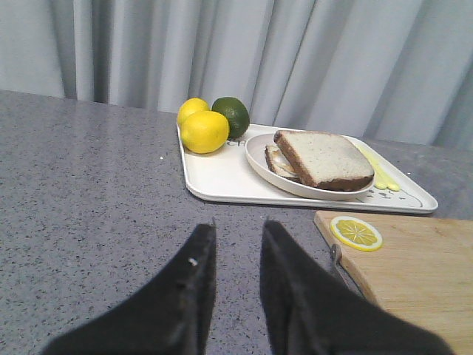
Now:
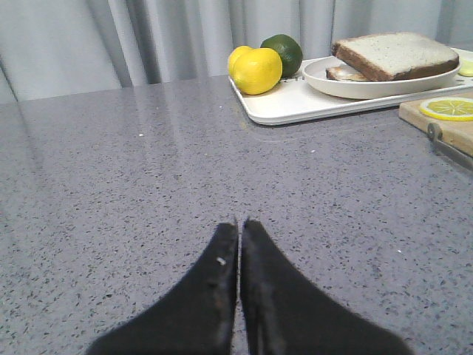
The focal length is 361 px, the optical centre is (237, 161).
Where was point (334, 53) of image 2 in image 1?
[275, 140]
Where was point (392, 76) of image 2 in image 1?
[316, 184]
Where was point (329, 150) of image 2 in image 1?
[247, 248]
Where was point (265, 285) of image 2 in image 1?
on the gripper
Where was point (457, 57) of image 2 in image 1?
[372, 174]
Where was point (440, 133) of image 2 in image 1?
[339, 256]
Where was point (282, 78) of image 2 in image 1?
[226, 138]
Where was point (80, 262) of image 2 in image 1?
out of view
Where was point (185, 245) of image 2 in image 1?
hidden
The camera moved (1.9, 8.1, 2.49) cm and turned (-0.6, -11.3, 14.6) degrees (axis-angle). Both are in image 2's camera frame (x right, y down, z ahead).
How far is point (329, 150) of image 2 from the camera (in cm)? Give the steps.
Same point in image 1: (247, 248)
Lens distortion: small
Corrected for the turn = (247, 248) rotated by (0.6, 11.3, -14.6) degrees = (341, 232)
Shift in y = 232 - 150 = 82 px
Pixels from centre = 232 - 161 = 71 px
Depth = (focal length * move down - pixels from centre * move ahead) / shift = (361 * 8.1 - 71 * 2.49) / 82 = (2924.1 - 176.79) / 82 = 2747.31 / 82 = 33.5 cm
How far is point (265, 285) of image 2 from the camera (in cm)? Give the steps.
Same point in image 1: it moves with the camera, so can't triangulate
Depth ~ 7.8 cm
